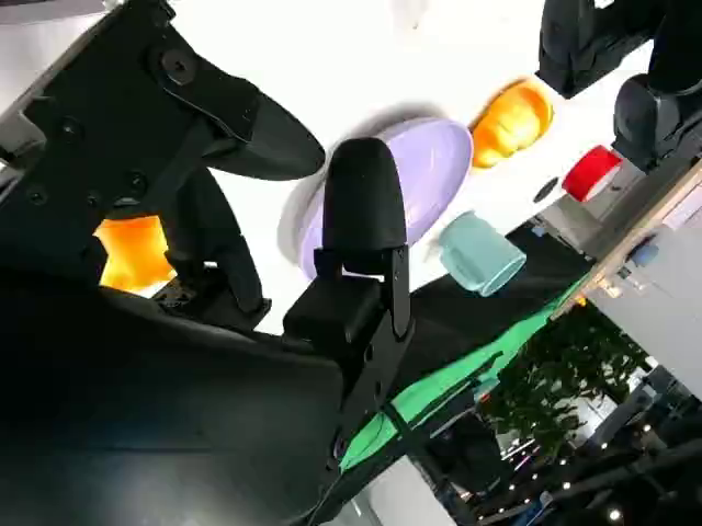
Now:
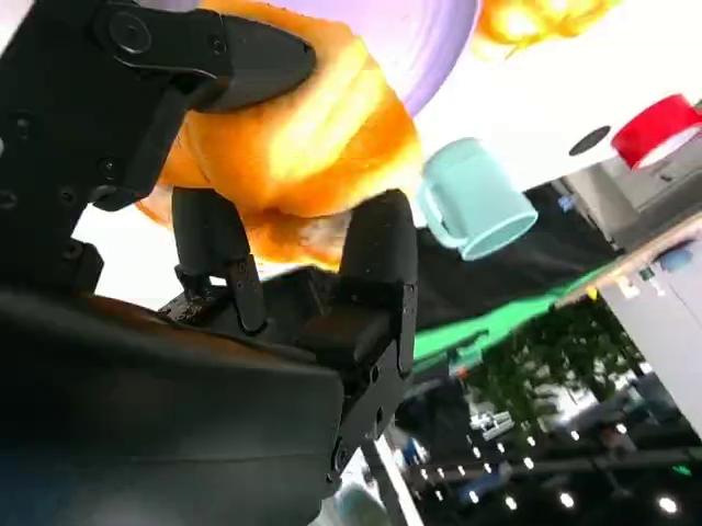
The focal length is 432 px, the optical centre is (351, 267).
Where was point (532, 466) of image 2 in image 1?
[570, 487]
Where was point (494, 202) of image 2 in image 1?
[495, 253]
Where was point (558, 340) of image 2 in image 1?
[563, 353]
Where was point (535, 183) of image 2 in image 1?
[515, 226]
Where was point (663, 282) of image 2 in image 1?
[639, 277]
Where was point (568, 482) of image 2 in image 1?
[612, 497]
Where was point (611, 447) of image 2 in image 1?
[642, 449]
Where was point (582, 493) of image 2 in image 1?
[629, 504]
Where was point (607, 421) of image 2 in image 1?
[631, 423]
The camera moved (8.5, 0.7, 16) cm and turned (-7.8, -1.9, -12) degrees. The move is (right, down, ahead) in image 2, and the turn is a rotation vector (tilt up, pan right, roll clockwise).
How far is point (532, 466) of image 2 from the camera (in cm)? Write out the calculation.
Match in image 1: (570, 487)
Lens distortion: small
Corrected for the turn = (570, 487) rotated by (7.8, 1.9, 12) degrees = (531, 460)
Parallax in y = 460 - 466 = -6 px, too small to triangulate
Depth ≈ 388.5 cm
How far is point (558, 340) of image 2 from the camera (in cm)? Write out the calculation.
Match in image 1: (563, 353)
Lens distortion: small
Corrected for the turn = (563, 353) rotated by (7.8, 1.9, 12) degrees = (559, 337)
Parallax in y = 337 - 340 = -3 px, too small to triangulate
Depth ≈ 339.9 cm
